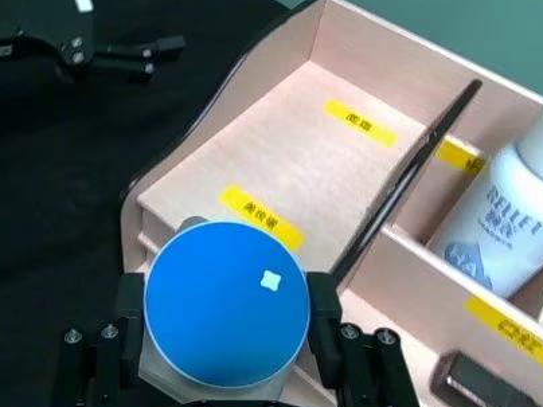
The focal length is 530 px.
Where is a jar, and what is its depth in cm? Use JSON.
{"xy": [229, 304], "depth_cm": 15.1}
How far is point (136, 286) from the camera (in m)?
0.153
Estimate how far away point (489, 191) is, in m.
0.226
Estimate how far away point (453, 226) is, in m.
0.252
